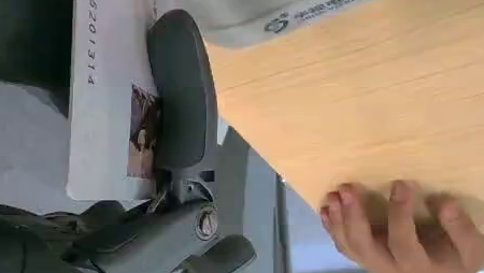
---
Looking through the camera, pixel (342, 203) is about 0.377 meters away.
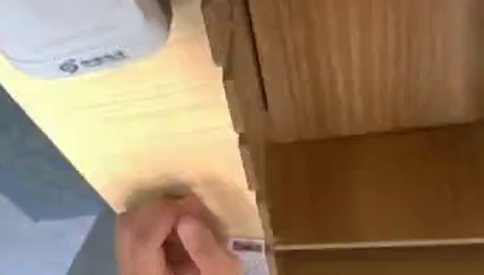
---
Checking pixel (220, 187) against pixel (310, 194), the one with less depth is pixel (310, 194).
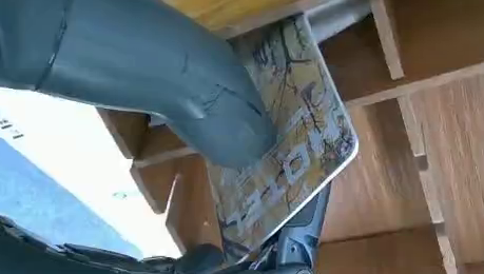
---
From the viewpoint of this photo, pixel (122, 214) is 0.359 meters away.
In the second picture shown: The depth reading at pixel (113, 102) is 0.361 meters.
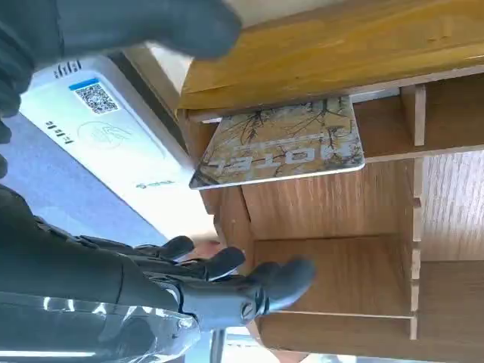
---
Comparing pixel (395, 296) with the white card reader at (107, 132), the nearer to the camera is pixel (395, 296).
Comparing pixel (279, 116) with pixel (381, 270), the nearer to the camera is pixel (279, 116).
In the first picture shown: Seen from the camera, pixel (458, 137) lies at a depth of 0.311 meters.
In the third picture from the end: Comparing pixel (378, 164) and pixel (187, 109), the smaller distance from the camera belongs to pixel (378, 164).
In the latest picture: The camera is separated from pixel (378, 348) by 0.201 meters.
